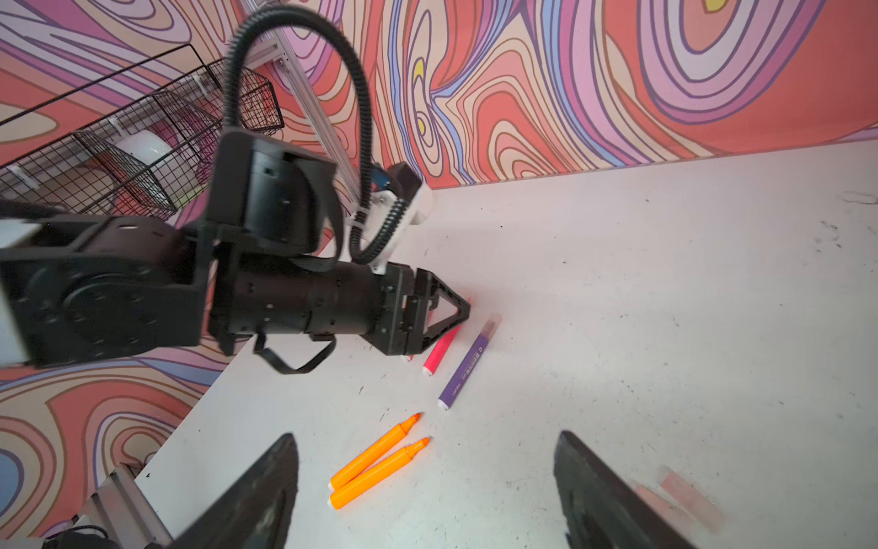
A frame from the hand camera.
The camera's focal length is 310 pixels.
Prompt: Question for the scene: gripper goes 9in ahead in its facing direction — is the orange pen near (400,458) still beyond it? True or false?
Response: false

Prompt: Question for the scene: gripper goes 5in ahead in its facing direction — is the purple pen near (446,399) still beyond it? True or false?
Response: true

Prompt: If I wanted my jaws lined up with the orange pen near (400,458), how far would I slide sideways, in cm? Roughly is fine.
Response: 3cm left

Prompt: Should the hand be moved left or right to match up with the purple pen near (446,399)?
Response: right

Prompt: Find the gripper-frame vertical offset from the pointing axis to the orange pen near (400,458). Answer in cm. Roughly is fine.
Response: 23cm down

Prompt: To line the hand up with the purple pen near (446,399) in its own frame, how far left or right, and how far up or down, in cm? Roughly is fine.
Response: 2cm right / 20cm down

